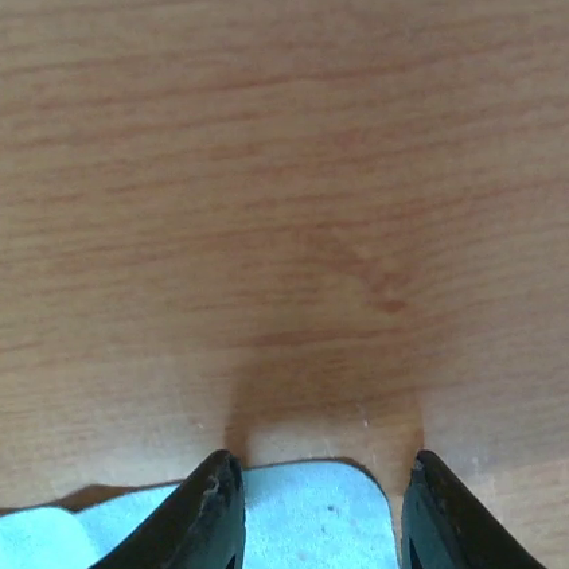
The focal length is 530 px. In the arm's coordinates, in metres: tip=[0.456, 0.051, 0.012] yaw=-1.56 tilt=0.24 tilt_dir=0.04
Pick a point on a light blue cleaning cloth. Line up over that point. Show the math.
Light blue cleaning cloth: pixel (320, 554)
Where the gripper would land: (323, 464)
Offset right in the image ≈ 0.000 m
Offset up in the image ≈ -0.020 m
Image right, in the arm's axes = (cos(yaw), sin(yaw)) = (cos(-1.56), sin(-1.56)) = (0.011, -1.000)
Image up, in the arm's axes = (-sin(yaw), cos(yaw)) = (1.000, 0.011)
Move = offset right · image right + offset up · image up = 0.000 · (0.011, -1.000) + (-0.020) · (1.000, 0.011) = (-0.020, 0.000) m
Target = tip + move = (0.456, 0.051) + (-0.020, 0.000) = (0.436, 0.051) m
Distance to move = √((-0.020)² + 0.000²) = 0.02000 m
Lined up before the move (within 0.02 m)? 0.02000 ≥ 0.02, so no
